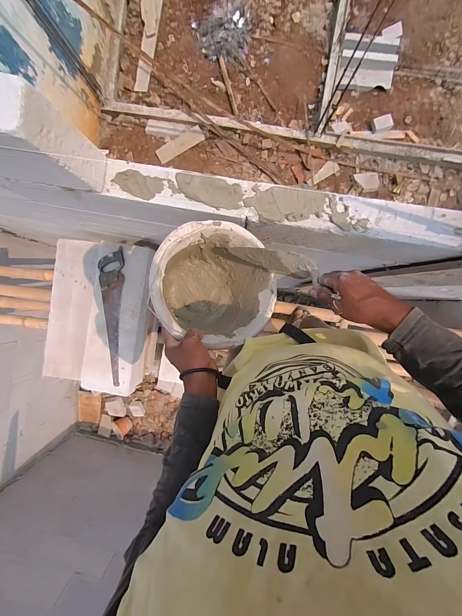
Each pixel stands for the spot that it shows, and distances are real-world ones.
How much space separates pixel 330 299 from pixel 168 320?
27.2 centimetres

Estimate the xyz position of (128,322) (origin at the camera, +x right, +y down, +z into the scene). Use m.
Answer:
(-0.414, 0.060, 1.058)

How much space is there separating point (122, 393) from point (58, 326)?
0.431 metres

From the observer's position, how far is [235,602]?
132mm

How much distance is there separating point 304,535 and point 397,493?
0.192 feet

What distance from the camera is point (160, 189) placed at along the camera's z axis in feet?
1.736

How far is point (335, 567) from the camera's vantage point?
132mm

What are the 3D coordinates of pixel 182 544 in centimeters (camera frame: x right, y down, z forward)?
(-3.1, 15.1, 16.7)

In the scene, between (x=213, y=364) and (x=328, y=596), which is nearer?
(x=328, y=596)

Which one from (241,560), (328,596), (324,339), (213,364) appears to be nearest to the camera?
(328,596)

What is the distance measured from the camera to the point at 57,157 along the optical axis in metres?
0.404

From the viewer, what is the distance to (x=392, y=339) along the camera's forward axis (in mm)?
353

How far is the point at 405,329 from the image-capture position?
13.28 inches

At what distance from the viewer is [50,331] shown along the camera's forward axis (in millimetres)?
1165

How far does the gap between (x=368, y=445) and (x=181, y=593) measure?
145 mm

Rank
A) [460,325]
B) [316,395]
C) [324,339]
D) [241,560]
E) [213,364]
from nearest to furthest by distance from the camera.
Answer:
[241,560], [316,395], [213,364], [324,339], [460,325]

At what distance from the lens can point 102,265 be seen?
1.031 meters

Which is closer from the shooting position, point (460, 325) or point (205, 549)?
point (205, 549)

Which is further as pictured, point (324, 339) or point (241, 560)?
point (324, 339)

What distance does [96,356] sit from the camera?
3.496 feet

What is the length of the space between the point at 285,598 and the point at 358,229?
0.536 metres

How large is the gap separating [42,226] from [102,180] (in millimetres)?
1055

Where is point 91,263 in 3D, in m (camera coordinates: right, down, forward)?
(-0.604, -0.191, 1.133)
